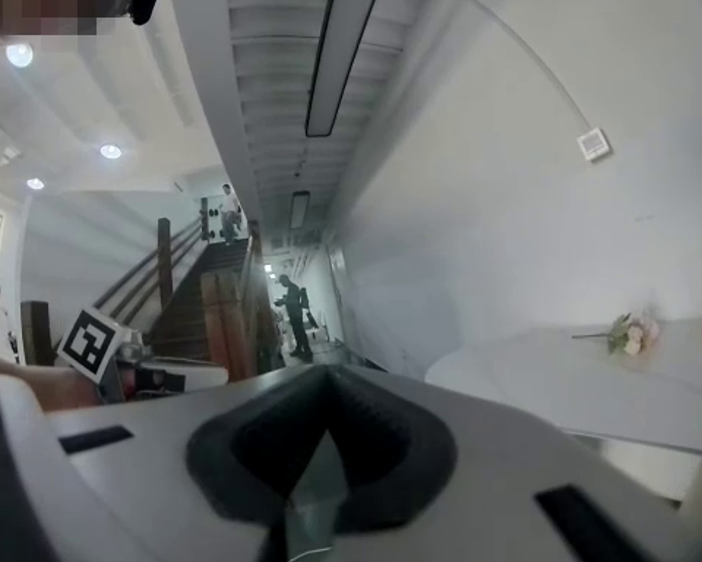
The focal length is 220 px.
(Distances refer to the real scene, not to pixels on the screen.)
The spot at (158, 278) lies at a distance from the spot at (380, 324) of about 307.7 cm.
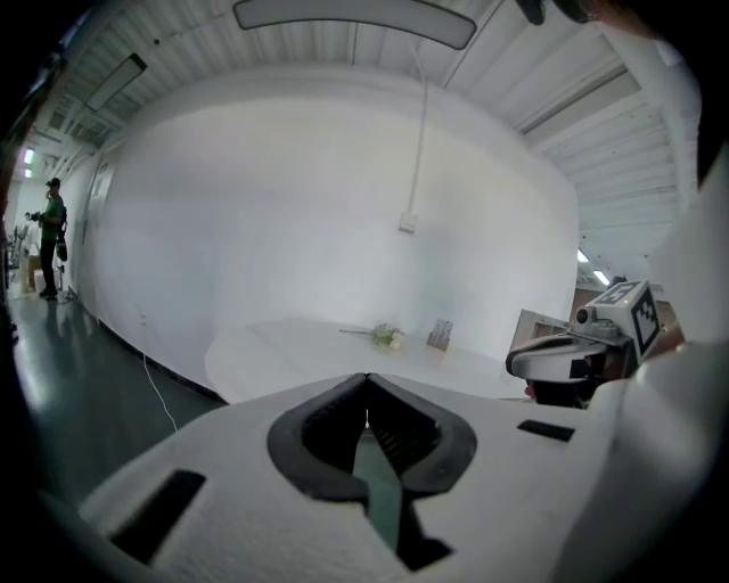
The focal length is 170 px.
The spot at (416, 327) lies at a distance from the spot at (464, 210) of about 75.1 cm.
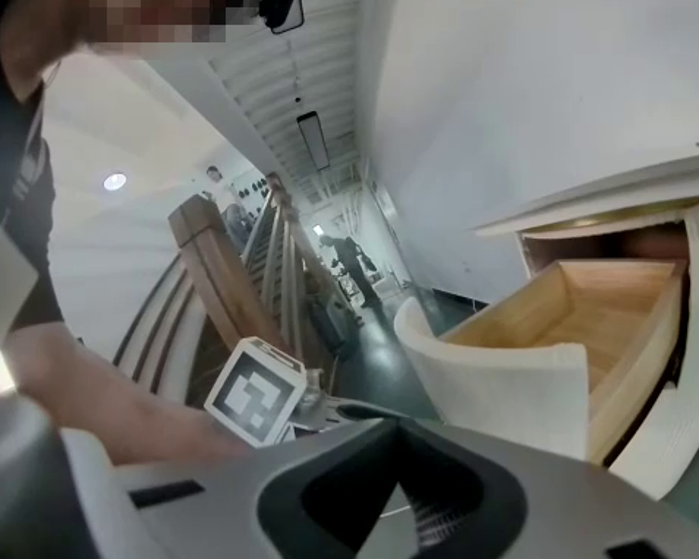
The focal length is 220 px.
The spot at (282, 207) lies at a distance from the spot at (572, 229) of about 289.9 cm.
